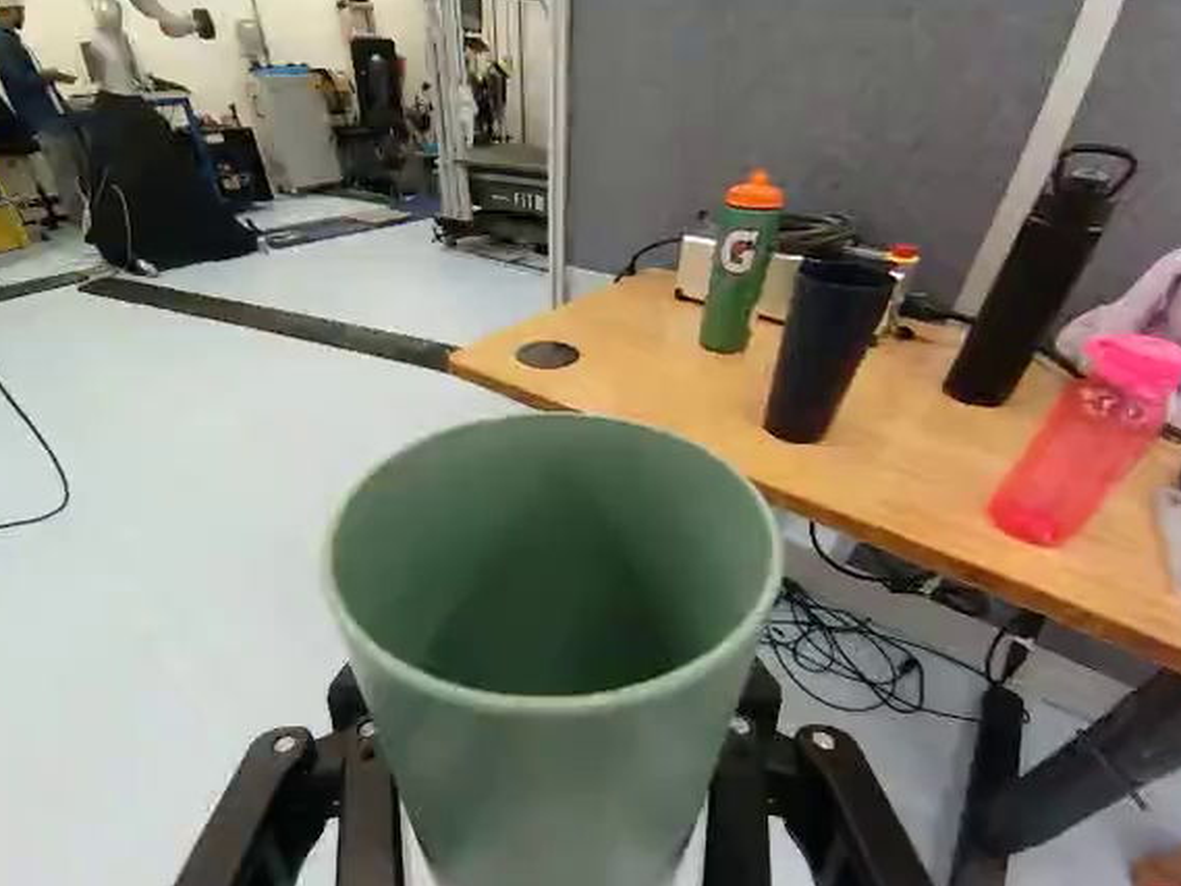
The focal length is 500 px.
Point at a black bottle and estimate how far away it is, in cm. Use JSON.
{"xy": [1038, 274], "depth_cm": 50.7}
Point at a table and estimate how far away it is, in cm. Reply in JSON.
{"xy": [654, 376], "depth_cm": 65.9}
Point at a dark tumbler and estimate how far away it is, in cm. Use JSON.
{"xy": [829, 347], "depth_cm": 46.4}
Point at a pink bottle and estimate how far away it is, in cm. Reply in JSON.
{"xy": [1090, 438], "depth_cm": 36.6}
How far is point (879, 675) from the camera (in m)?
1.028
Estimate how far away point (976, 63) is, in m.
0.649
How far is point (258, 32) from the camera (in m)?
4.535
